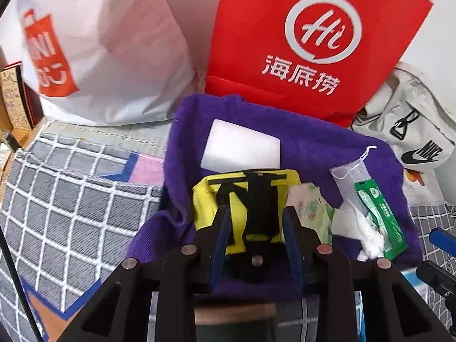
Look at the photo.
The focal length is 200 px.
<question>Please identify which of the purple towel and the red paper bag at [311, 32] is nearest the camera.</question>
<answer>the red paper bag</answer>
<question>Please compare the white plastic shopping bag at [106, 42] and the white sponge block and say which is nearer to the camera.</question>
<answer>the white plastic shopping bag</answer>
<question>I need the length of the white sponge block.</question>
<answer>8.0 centimetres</answer>
